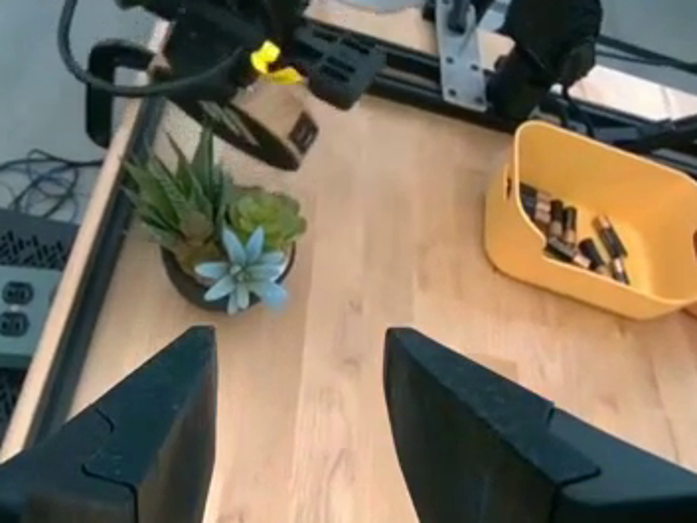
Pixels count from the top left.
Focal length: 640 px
measured distance the surface at x=686, y=227 to the surface at x=395, y=508: 40.3 centimeters
camera-to-surface at x=127, y=338 distance: 45.7 centimeters
the surface at x=395, y=508 z-depth: 46.8 centimeters
estimated 3D distance, the surface at x=504, y=154 to the surface at x=28, y=338: 55.3 centimeters
the surface at x=431, y=332 distance from lens: 56.1 centimeters
the surface at x=28, y=338 camera range: 65.0 centimeters
line length the surface at x=127, y=338 to the surface at x=636, y=298: 43.8 centimeters
